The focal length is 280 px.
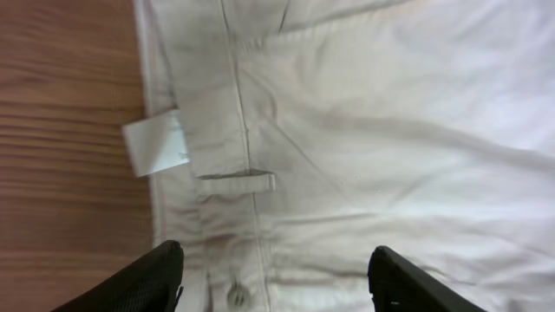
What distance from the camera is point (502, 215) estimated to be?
24.5cm

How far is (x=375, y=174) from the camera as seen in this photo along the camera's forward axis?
0.738 ft

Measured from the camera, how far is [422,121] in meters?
0.22

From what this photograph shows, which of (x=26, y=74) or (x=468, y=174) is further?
(x=468, y=174)

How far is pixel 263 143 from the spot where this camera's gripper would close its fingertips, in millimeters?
124

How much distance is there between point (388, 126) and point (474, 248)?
14.0cm

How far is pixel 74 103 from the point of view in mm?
192

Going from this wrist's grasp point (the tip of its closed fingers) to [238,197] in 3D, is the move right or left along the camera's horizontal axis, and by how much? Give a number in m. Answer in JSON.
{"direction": "left", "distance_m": 0.029}

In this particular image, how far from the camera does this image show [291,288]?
0.770 feet

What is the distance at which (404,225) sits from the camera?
0.774 feet

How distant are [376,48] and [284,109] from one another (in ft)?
0.27

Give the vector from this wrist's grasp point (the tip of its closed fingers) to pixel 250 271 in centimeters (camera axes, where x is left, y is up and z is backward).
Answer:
(2.2, -5.9, -13.3)

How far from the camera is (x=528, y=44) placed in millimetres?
220

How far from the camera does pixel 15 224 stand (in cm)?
20.2

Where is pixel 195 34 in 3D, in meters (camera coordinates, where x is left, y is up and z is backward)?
(0.057, 0.084, -0.193)

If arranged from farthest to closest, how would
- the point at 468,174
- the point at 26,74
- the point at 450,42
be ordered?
the point at 468,174
the point at 450,42
the point at 26,74

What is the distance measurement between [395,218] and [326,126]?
0.10 m

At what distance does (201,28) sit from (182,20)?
13 mm

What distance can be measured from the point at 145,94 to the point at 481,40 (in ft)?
0.84

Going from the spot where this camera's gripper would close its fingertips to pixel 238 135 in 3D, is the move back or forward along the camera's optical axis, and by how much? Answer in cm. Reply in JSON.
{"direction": "forward", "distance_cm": 11.2}

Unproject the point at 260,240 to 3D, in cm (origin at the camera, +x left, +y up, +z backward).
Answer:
(1.4, -6.7, -22.4)

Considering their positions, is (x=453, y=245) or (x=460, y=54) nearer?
(x=460, y=54)

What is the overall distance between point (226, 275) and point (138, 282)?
0.567ft

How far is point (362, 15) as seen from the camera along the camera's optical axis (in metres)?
0.20

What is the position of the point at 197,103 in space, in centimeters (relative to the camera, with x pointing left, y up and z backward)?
(5.8, 3.8, -20.1)

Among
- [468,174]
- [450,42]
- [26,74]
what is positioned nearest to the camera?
[26,74]

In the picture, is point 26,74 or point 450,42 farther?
point 450,42
